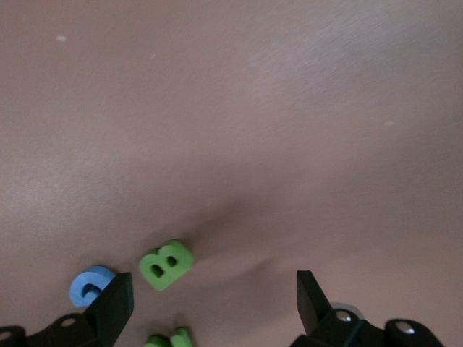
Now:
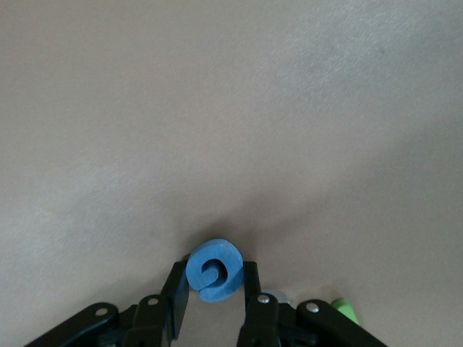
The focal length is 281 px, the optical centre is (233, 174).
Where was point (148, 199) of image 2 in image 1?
[26, 237]
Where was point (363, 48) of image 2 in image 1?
[202, 134]
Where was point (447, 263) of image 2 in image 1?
[263, 307]
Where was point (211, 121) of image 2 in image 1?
[78, 179]
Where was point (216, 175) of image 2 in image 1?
[82, 223]
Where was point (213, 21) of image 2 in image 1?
[80, 97]
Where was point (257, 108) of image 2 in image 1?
[116, 172]
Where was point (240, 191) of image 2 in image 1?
[101, 238]
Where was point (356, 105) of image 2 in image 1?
[195, 178]
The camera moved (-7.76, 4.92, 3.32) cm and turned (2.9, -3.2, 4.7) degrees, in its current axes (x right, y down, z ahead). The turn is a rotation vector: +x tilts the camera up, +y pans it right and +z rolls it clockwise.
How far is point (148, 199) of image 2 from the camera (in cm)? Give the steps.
In image 1: (26, 237)
Lens distortion: small
With the camera's turn undone = (26, 237) rotated by (-2.9, 3.2, -4.7) degrees = (53, 265)
Parallax in x = 53 - 148 = -95 px
Pixels from centre = 53 - 233 = -180 px
Depth = (focal length × move right - pixels from centre × move ahead) / parallax = (281 × (-7.76) - (-180) × 3.32) / (-95) = (-2180.56 - (-597.6)) / (-95) = -1582.96 / (-95) = 16.7 cm
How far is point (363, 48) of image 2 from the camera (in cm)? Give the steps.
In image 1: (202, 134)
Lens distortion: small
With the camera's turn undone = (202, 134) rotated by (-2.9, 3.2, -4.7) degrees = (215, 151)
Parallax in x = 215 - 363 = -148 px
Pixels from centre = 215 - 233 = -18 px
Depth = (focal length × move right - pixels from centre × move ahead) / parallax = (281 × (-7.76) - (-18) × 3.32) / (-148) = (-2180.56 - (-59.76)) / (-148) = -2120.8 / (-148) = 14.3 cm
